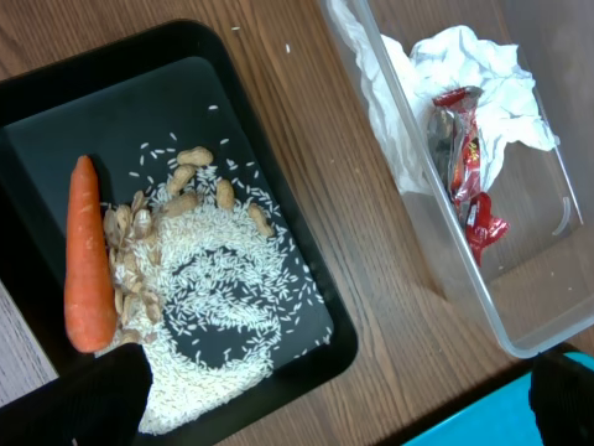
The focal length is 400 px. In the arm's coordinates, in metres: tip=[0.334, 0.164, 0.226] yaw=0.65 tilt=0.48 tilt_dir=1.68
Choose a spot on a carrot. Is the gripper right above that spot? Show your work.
Carrot: pixel (90, 316)
Going straight down, the gripper lands at: (266, 253)
Gap right in the picture ≈ -0.118 m
Gap up in the picture ≈ -0.037 m
Picture right, in the arm's axes = (cos(yaw), sin(yaw)) = (cos(0.65), sin(0.65)) = (0.796, 0.605)
Picture up, in the arm's axes = (-sin(yaw), cos(yaw)) = (-0.605, 0.796)
Move = gap right × picture right + gap up × picture up = -0.118 × (0.796, 0.605) + (-0.037) × (-0.605, 0.796) = (-0.072, -0.101) m
Goal = tip + move = (0.334, 0.164) + (-0.072, -0.101) = (0.262, 0.063) m
Length of the move = √((-0.072)² + (-0.101)²) = 0.124 m
Lined up (within 0.02 m)? 0.124 ≥ 0.02, so no
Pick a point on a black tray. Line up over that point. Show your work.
Black tray: pixel (9, 200)
Going straight down, the gripper lands at: (266, 253)
Gap right in the picture ≈ -0.175 m
Gap up in the picture ≈ 0.041 m
Picture right, in the arm's axes = (cos(yaw), sin(yaw)) = (cos(0.65), sin(0.65)) = (0.796, 0.605)
Picture up, in the arm's axes = (-sin(yaw), cos(yaw)) = (-0.605, 0.796)
Move = gap right × picture right + gap up × picture up = -0.175 × (0.796, 0.605) + 0.041 × (-0.605, 0.796) = (-0.164, -0.073) m
Goal = tip + move = (0.334, 0.164) + (-0.164, -0.073) = (0.170, 0.091) m
Length of the move = √((-0.164)² + (-0.073)²) = 0.180 m
Lined up before moving (within 0.02 m)? 0.180 ≥ 0.02, so no
